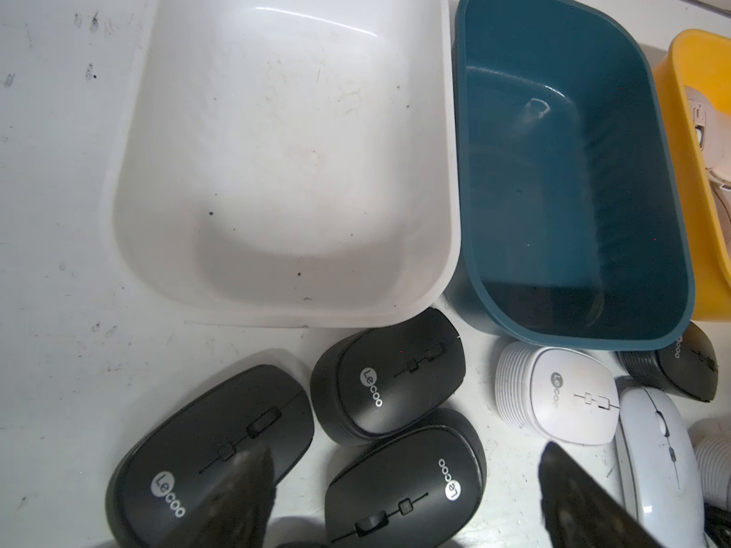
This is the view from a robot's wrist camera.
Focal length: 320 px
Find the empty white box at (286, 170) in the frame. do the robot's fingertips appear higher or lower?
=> Lower
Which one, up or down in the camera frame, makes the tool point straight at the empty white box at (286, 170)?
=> Up
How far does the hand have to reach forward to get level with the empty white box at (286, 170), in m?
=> Approx. 0.166 m
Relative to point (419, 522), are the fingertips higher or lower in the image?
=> Higher
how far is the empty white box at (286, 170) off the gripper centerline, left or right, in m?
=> Left by 0.082 m
